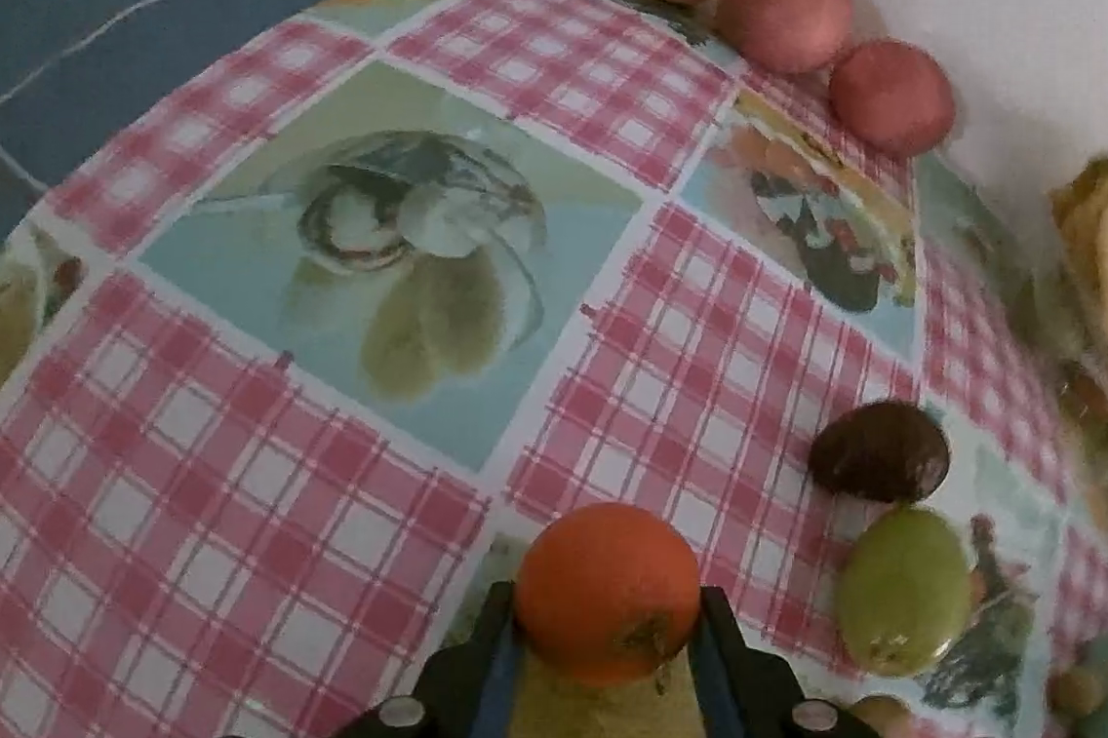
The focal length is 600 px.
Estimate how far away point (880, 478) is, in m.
0.164
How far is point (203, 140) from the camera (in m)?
0.141
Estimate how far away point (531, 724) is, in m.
0.124
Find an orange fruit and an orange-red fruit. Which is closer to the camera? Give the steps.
Orange fruit: pixel (608, 582), depth ≈ 9.9 cm
Orange-red fruit: pixel (786, 10), depth ≈ 24.9 cm
Compare the depths: 9.9 < 24.9
Closer to the camera: orange fruit
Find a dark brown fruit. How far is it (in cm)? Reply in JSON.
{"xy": [884, 449], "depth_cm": 16.4}
